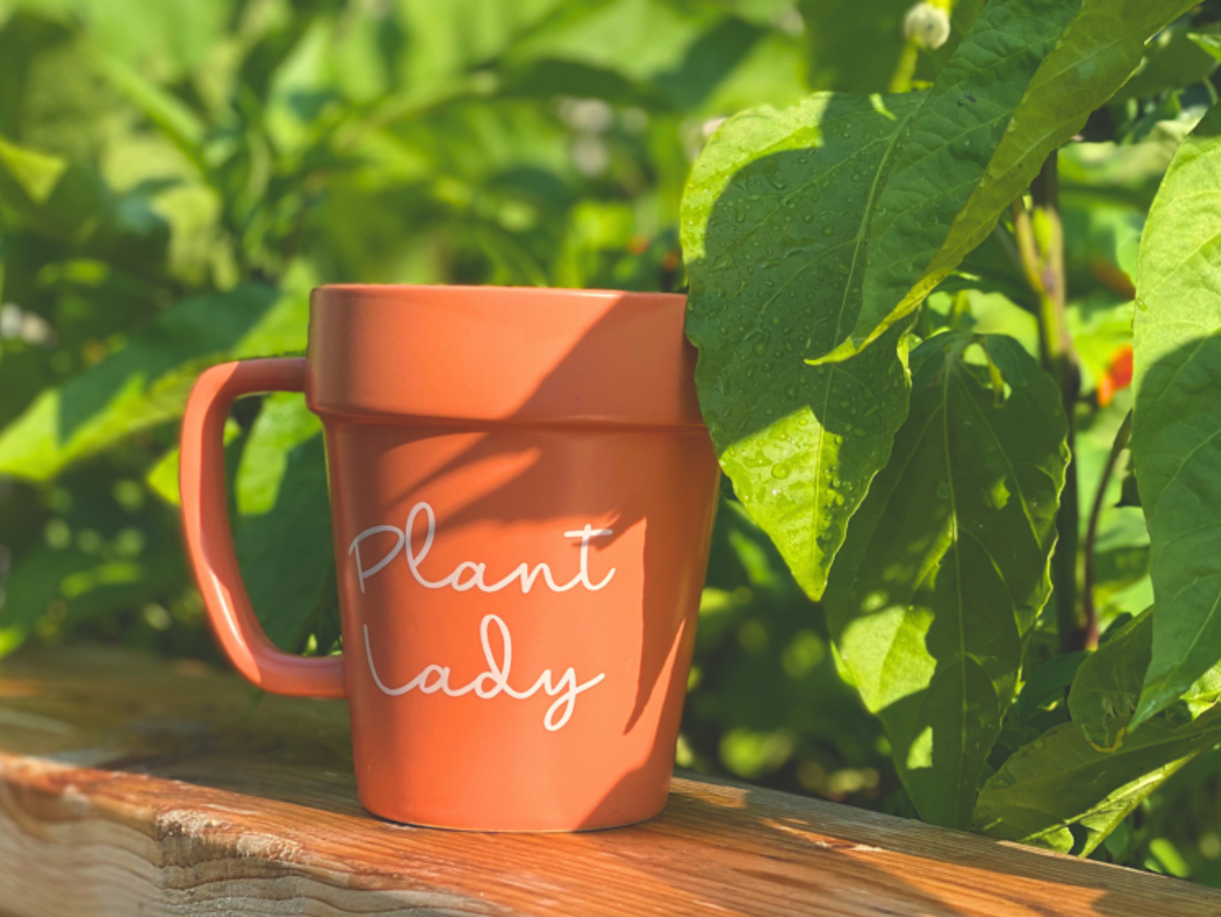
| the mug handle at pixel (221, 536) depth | 16.8 inches. |
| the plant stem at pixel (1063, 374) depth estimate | 18.6 inches. |
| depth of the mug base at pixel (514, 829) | 15.6 inches. |
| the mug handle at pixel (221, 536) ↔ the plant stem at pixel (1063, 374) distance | 8.4 inches. |
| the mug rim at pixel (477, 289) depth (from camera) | 14.9 inches. |
